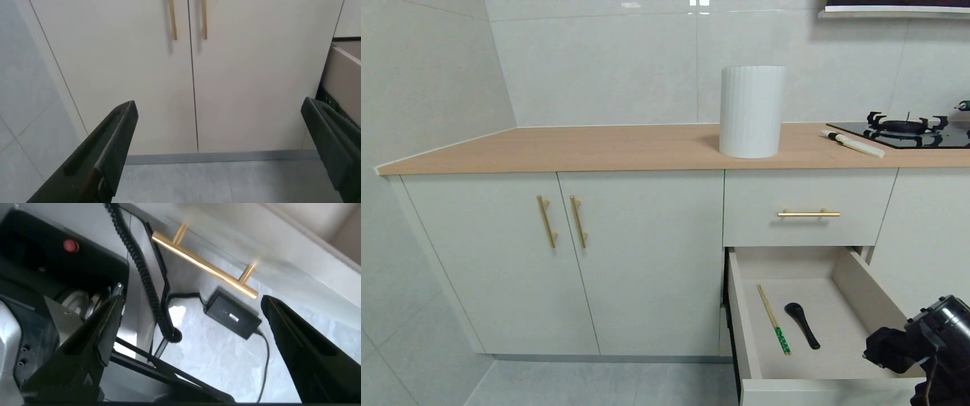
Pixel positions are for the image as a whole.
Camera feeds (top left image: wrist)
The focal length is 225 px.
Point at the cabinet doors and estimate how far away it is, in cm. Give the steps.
Position in the image: (188, 59)
Edge pixels: (62, 74), (191, 66)
Apparent span = sqrt((191 - 62)^2 + (74 - 66)^2) = 129 px
Actual span ≈ 40.1 cm
Distance from the camera = focal length * actual span / apparent span = 225 * 40.1 / 129 = 69.9 cm
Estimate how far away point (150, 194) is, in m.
0.93
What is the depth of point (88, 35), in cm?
62.4
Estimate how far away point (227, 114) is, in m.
0.82
